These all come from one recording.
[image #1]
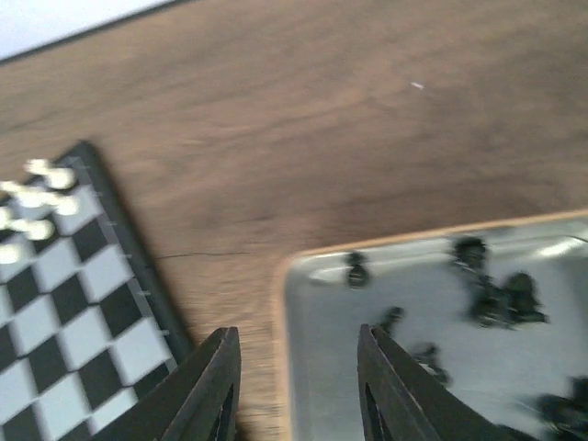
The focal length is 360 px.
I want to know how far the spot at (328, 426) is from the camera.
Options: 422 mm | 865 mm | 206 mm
206 mm
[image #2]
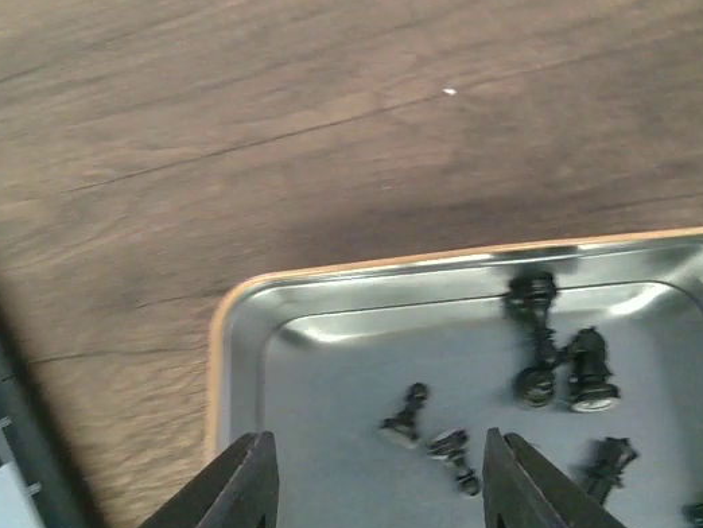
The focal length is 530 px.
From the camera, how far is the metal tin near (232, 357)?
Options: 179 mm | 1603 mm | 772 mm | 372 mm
179 mm
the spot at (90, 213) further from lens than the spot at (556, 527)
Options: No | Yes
Yes
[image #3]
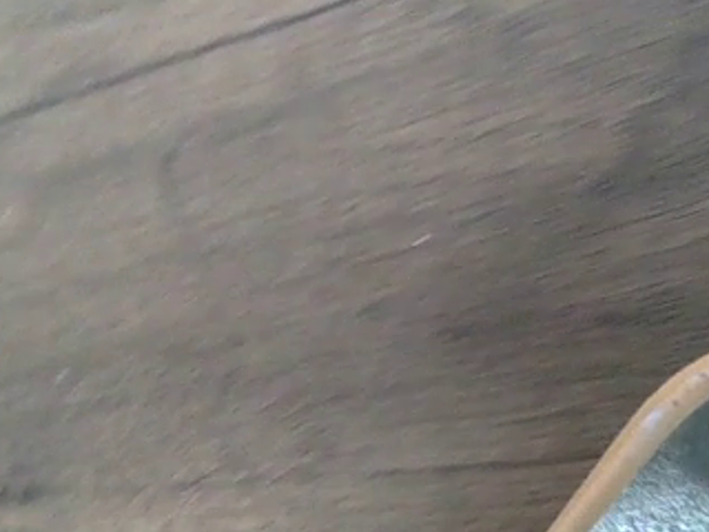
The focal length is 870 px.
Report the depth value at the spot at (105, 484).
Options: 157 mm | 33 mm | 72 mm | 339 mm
157 mm
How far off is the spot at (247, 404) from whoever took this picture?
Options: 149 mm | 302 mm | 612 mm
149 mm
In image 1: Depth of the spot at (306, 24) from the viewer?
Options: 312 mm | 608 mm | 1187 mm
312 mm
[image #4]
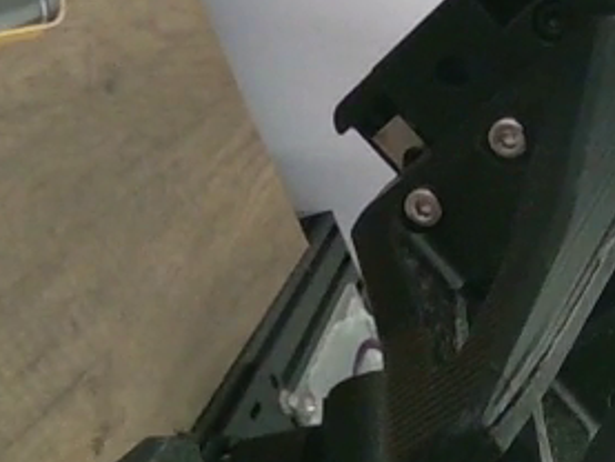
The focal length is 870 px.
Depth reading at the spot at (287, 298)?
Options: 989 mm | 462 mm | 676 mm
676 mm
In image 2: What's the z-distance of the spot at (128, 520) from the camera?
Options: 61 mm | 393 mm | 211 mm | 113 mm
211 mm
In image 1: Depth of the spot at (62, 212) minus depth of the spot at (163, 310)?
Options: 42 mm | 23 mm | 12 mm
42 mm
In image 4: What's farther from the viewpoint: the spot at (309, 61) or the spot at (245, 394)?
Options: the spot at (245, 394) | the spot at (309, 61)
the spot at (309, 61)
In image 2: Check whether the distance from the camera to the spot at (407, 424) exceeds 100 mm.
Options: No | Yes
Yes
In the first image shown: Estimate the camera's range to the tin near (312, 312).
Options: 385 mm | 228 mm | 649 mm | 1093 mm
228 mm
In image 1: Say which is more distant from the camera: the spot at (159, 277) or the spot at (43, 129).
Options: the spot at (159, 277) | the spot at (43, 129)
the spot at (43, 129)
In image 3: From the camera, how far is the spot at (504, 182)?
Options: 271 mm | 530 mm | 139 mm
139 mm
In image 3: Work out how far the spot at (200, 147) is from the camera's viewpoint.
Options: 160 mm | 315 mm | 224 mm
160 mm
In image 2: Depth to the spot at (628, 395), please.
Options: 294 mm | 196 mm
196 mm
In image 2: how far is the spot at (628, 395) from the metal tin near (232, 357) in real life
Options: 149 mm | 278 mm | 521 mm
149 mm
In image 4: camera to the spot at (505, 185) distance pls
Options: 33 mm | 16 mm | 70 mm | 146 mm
146 mm
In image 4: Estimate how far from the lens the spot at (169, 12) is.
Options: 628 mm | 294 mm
628 mm
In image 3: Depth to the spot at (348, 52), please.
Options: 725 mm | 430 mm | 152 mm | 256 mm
152 mm
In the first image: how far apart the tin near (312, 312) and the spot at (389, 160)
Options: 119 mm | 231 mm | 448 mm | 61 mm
119 mm
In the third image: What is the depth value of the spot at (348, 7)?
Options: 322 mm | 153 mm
153 mm
